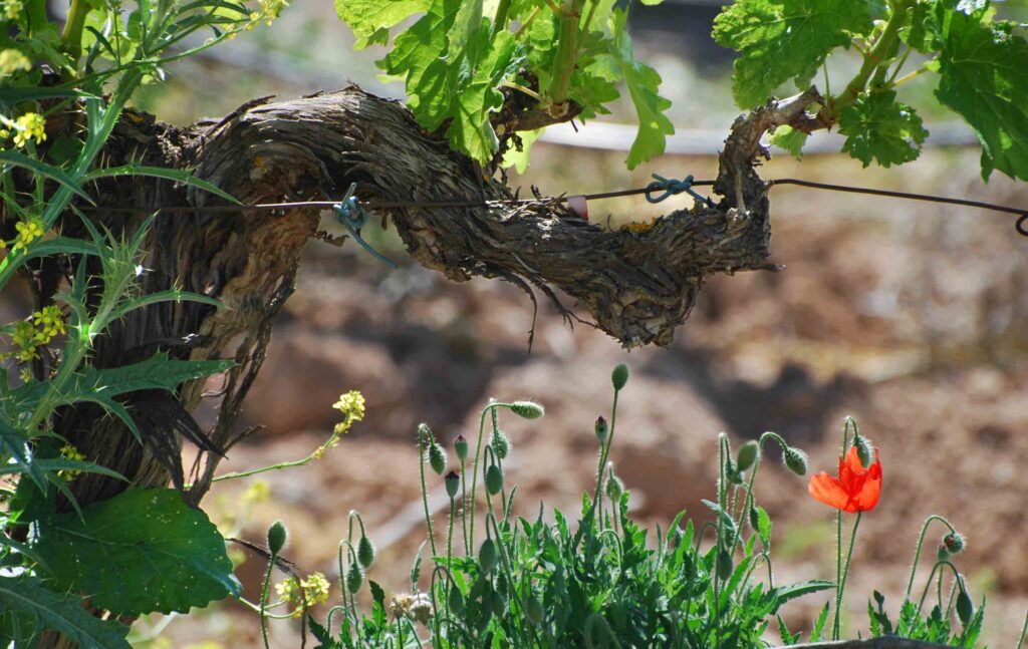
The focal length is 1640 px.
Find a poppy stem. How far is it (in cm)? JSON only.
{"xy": [844, 572], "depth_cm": 109.7}
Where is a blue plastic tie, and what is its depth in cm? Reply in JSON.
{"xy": [355, 221], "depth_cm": 106.5}
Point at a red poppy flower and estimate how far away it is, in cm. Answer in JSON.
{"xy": [849, 484], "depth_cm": 110.5}
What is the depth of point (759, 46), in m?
1.05
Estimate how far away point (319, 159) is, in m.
1.09
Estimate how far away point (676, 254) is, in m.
1.06
